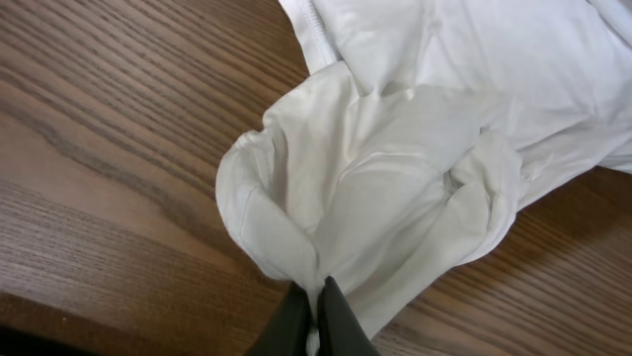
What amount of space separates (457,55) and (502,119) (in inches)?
2.53

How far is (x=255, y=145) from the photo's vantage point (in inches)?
8.58

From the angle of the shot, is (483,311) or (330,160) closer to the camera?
(330,160)

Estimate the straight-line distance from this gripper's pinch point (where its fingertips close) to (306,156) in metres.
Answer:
0.141

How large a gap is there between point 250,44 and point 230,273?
16.0 centimetres

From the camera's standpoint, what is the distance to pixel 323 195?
228mm

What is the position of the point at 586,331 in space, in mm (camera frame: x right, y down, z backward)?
(251, 143, -296)

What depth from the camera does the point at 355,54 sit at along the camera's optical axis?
23.2 centimetres

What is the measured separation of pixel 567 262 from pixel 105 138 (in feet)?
1.268

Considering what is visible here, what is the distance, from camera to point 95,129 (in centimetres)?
20.3

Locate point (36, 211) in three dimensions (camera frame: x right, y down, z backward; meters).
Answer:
(-0.176, 0.020, -0.199)

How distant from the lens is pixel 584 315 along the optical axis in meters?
0.295

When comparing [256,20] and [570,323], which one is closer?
[256,20]

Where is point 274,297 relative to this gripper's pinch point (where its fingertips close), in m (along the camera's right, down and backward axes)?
(-0.030, 0.052, -0.137)

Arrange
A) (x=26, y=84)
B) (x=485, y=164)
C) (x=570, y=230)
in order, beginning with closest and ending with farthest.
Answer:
(x=26, y=84), (x=485, y=164), (x=570, y=230)

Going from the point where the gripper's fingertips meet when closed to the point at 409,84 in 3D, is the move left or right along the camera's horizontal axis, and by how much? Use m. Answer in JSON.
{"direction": "right", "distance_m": 0.073}

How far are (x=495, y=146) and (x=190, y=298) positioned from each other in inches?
10.14

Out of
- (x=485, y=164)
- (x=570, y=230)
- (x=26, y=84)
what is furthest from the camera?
(x=570, y=230)

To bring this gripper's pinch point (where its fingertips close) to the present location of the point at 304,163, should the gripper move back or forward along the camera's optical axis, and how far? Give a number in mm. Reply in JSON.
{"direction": "forward", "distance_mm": 132}

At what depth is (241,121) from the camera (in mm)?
222

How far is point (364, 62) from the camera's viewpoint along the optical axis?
0.768 feet

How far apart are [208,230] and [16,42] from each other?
0.162 metres

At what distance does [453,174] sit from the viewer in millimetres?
253

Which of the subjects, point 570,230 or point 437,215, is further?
point 570,230

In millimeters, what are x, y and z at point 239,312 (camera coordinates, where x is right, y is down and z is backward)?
(-55, 96, -228)

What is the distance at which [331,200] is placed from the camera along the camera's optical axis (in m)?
0.229

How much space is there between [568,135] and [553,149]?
20 mm
